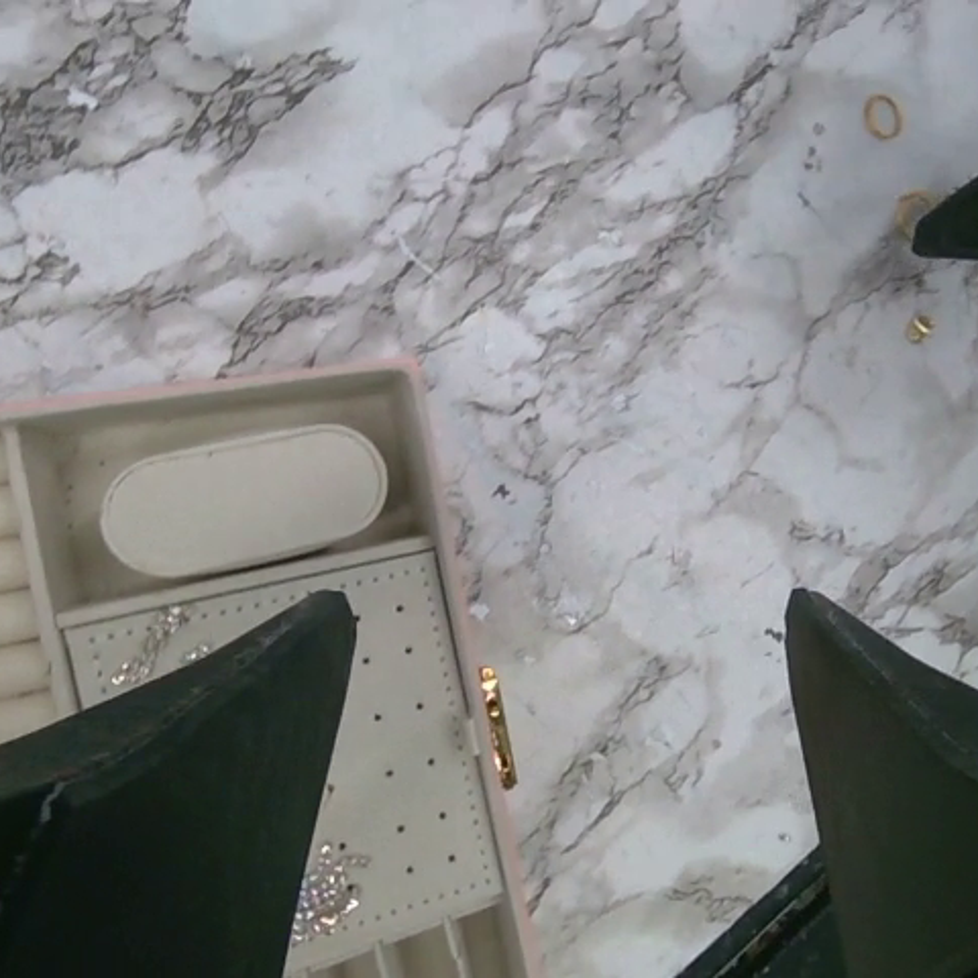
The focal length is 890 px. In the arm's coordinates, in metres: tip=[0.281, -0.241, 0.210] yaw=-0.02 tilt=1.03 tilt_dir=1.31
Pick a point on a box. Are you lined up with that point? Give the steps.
Box: at (15, 467)
Going straight down, the gripper lands at: (432, 604)
Error right in the picture ≈ -0.105 m
Error up in the picture ≈ 0.034 m
Picture right, in the arm's axes = (cos(yaw), sin(yaw)) = (cos(-0.02), sin(-0.02)) = (1.000, -0.020)
Picture up, in the arm's axes = (-sin(yaw), cos(yaw)) = (0.020, 1.000)
Move = error right · picture right + error up · picture up = -0.105 · (1.000, -0.020) + 0.034 · (0.020, 1.000) = (-0.104, 0.036) m
Goal = tip + move = (0.281, -0.241) + (-0.104, 0.036) = (0.177, -0.205) m
Length of the move = √((-0.104)² + 0.036²) = 0.110 m
Lined up (within 0.02 m)? 0.110 ≥ 0.02, so no
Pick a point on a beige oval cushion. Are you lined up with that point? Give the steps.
Beige oval cushion: at (249, 500)
Going straight down, the gripper lands at: (432, 604)
Error right in the picture ≈ -0.050 m
Error up in the picture ≈ 0.027 m
Picture right, in the arm's axes = (cos(yaw), sin(yaw)) = (cos(-0.02), sin(-0.02)) = (1.000, -0.020)
Picture up, in the arm's axes = (-sin(yaw), cos(yaw)) = (0.020, 1.000)
Move = error right · picture right + error up · picture up = -0.050 · (1.000, -0.020) + 0.027 · (0.020, 1.000) = (-0.049, 0.028) m
Goal = tip + move = (0.281, -0.241) + (-0.049, 0.028) = (0.232, -0.213) m
Length of the move = √((-0.049)² + 0.028²) = 0.056 m
Lined up (within 0.02 m)? 0.056 ≥ 0.02, so no
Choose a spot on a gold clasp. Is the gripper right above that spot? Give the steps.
Gold clasp: at (490, 677)
Going straight down, the gripper lands at: (432, 604)
Error right in the picture ≈ 0.019 m
Error up in the picture ≈ -0.023 m
Picture right, in the arm's axes = (cos(yaw), sin(yaw)) = (cos(-0.02), sin(-0.02)) = (1.000, -0.020)
Picture up, in the arm's axes = (-sin(yaw), cos(yaw)) = (0.020, 1.000)
Move = error right · picture right + error up · picture up = 0.019 · (1.000, -0.020) + (-0.023) · (0.020, 1.000) = (0.019, -0.023) m
Goal = tip + move = (0.281, -0.241) + (0.019, -0.023) = (0.300, -0.264) m
Length of the move = √(0.019² + (-0.023)²) = 0.030 m
Lined up (within 0.02 m)? 0.030 ≥ 0.02, so no
